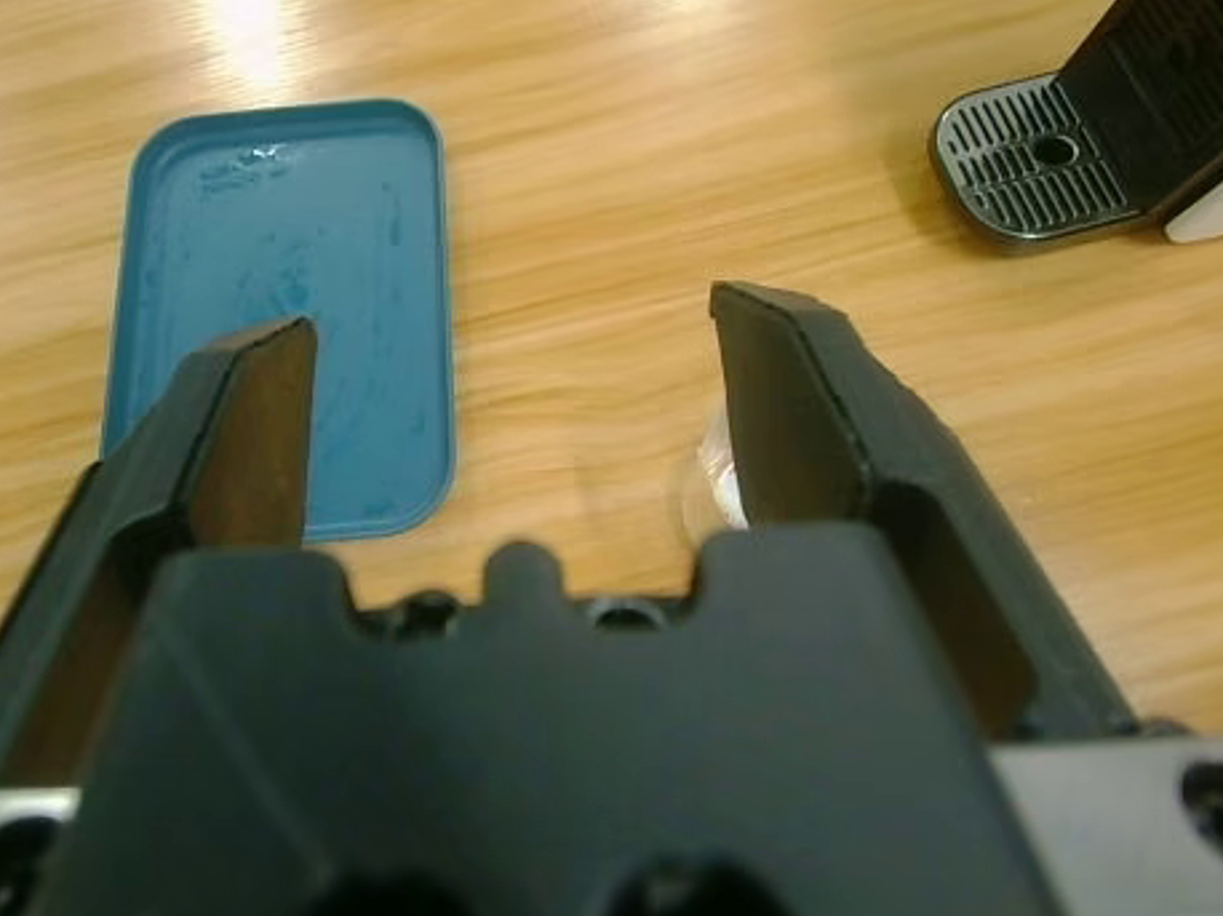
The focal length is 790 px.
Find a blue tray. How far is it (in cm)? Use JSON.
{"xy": [271, 212], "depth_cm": 42.6}
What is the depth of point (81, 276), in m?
0.425
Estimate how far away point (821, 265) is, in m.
0.393
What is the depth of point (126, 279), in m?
0.411
